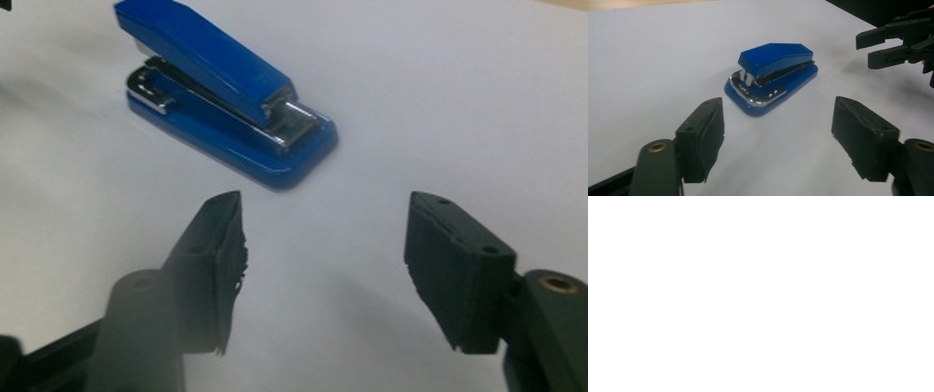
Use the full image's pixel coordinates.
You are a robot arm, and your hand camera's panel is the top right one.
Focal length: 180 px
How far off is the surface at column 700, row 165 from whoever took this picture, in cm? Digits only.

7.0

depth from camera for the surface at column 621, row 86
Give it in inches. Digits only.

6.8

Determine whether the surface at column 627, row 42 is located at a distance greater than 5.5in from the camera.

yes

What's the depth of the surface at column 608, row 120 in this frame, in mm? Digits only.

149

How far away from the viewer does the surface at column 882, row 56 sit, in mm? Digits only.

217

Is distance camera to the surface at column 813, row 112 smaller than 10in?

yes

